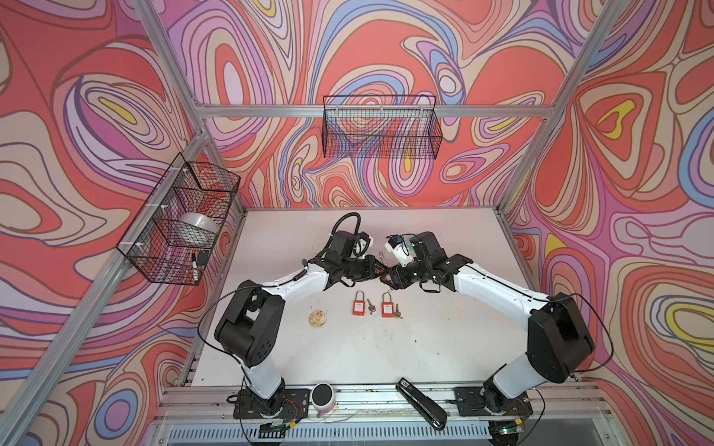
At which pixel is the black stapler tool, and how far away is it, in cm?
(436, 416), 67.5 cm
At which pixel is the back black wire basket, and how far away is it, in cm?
(382, 126), 99.8 cm
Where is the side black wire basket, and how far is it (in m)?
(174, 236), 0.733 m
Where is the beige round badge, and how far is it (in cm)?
(317, 318), 89.9 cm
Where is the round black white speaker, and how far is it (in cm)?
(322, 394), 71.3 cm
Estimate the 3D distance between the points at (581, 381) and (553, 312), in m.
0.558
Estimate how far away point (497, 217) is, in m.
1.238
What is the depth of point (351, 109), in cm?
90.6
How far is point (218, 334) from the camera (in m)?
0.488
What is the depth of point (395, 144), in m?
1.057
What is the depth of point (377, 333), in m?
0.876
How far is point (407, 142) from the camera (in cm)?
105.1
